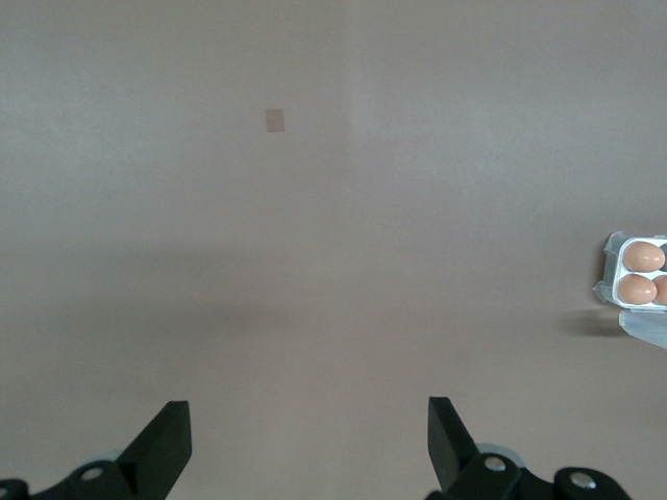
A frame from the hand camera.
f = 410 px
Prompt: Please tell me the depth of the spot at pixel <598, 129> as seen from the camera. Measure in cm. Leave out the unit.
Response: 55

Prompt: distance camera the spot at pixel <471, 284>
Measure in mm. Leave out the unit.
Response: 584

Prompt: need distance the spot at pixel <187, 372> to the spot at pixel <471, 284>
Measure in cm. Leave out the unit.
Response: 44

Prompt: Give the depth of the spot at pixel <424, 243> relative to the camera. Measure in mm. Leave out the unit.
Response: 573

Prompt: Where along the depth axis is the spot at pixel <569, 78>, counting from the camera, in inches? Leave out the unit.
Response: 21

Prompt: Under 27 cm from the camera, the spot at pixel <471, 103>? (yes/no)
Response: No.

